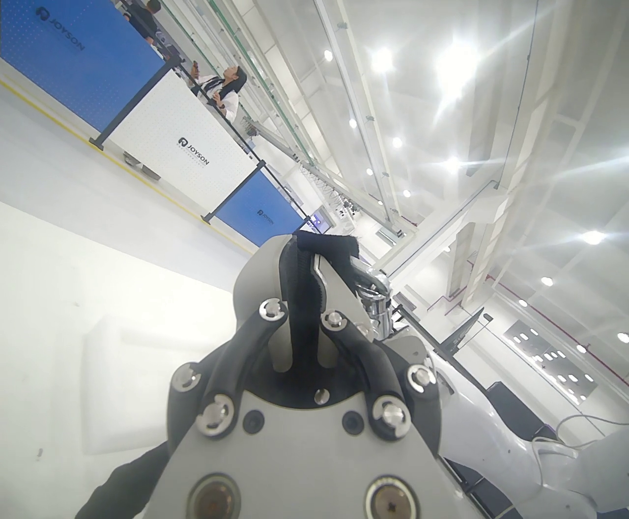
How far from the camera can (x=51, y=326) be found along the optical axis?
0.920 feet

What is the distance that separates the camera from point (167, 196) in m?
2.84

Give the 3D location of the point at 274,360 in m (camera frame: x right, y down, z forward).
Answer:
(-0.013, 0.043, 0.098)

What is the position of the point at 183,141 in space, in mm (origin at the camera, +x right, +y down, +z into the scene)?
(-1352, -1307, 2543)

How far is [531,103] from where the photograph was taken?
8.001ft

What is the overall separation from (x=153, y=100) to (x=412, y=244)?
180.49 inches

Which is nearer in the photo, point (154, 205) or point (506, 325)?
point (154, 205)

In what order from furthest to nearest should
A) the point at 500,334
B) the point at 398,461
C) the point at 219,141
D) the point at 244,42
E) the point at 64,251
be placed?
the point at 500,334
the point at 244,42
the point at 219,141
the point at 64,251
the point at 398,461

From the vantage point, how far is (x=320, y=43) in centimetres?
407.9

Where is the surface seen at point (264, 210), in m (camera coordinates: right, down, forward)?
(-0.580, -0.707, 3.369)

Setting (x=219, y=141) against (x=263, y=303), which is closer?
(x=263, y=303)

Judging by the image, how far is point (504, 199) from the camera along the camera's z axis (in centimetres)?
358.5

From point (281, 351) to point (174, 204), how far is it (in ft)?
10.81

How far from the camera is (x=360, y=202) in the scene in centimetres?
626.0

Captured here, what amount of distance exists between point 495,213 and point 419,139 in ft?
6.00

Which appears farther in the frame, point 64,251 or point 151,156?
point 151,156

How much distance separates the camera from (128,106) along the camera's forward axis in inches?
85.34

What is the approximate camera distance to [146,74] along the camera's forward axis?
2.06 m

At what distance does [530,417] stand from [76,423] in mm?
3854

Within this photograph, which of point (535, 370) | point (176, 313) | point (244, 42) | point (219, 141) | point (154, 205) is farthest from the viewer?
point (535, 370)

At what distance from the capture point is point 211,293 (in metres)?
0.70

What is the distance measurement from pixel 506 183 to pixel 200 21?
20.640ft

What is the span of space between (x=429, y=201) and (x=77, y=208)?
227.73 inches
